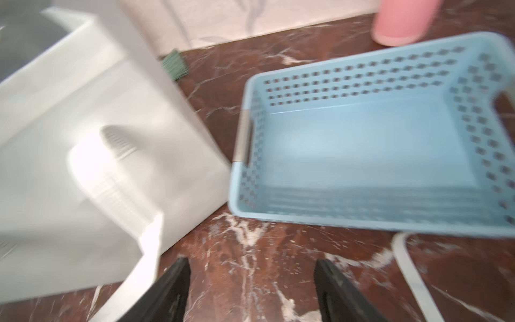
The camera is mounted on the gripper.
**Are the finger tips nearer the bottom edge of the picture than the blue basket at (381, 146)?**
Yes.

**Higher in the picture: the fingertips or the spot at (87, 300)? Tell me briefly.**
The fingertips are higher in the picture.

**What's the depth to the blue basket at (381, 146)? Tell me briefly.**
26.9 cm.

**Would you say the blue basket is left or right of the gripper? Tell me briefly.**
From what I can see, right.

